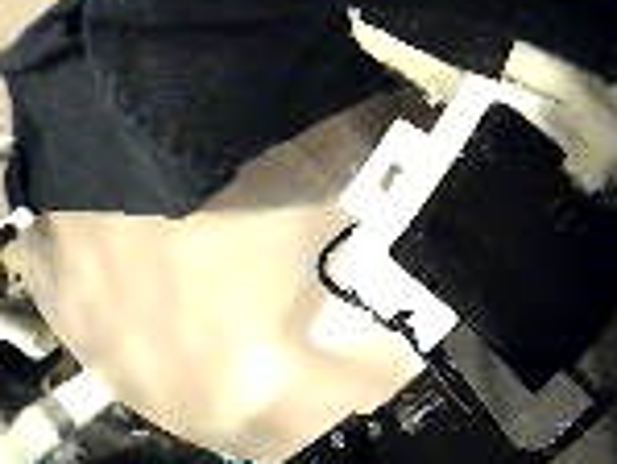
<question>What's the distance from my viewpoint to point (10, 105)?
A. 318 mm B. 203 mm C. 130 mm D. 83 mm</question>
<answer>A</answer>
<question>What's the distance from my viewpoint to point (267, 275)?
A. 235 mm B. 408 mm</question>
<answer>A</answer>
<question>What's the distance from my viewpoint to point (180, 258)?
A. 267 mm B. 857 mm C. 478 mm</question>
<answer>A</answer>
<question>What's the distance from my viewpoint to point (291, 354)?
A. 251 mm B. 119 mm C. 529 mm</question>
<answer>A</answer>
